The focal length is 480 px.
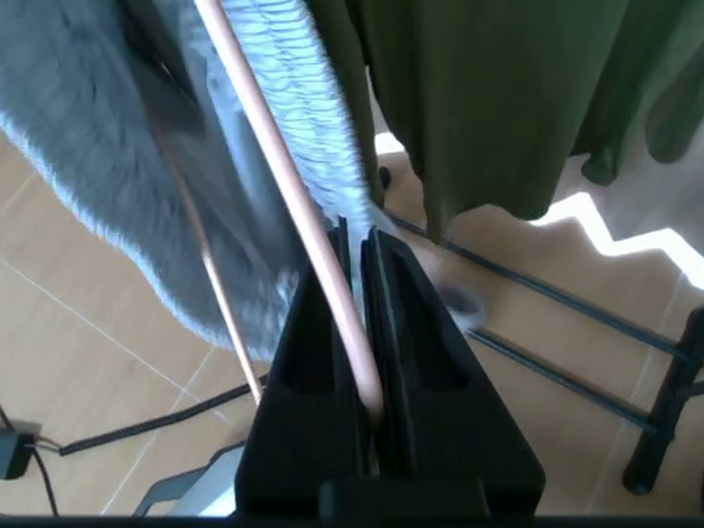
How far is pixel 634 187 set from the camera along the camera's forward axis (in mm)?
865

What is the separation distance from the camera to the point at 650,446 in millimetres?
879

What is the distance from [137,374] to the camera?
1.12m

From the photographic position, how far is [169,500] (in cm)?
78.8

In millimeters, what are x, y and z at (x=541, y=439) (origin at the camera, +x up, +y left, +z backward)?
(-328, -354, -916)

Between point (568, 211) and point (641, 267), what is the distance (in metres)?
0.17

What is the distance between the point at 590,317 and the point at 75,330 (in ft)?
3.90

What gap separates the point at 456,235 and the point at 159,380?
2.483ft

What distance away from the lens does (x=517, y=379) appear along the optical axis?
947mm

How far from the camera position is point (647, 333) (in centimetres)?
94.3

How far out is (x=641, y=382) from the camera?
3.010 feet

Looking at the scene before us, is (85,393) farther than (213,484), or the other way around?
(85,393)

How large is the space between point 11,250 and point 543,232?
53.92 inches

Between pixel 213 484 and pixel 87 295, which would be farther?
pixel 87 295

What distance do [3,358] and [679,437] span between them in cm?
151.4

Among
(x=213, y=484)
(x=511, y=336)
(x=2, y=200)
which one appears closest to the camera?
(x=213, y=484)

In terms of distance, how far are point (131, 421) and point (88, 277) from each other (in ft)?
1.31

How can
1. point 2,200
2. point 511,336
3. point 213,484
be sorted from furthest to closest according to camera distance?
point 2,200
point 511,336
point 213,484

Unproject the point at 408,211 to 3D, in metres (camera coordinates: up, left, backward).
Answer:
(0.115, -0.124, -1.077)

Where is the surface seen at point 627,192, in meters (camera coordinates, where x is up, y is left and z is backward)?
(0.127, -0.490, -0.884)

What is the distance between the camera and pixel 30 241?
127.7cm

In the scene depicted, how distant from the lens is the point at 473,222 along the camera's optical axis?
1.04 metres

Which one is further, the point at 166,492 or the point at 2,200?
the point at 2,200
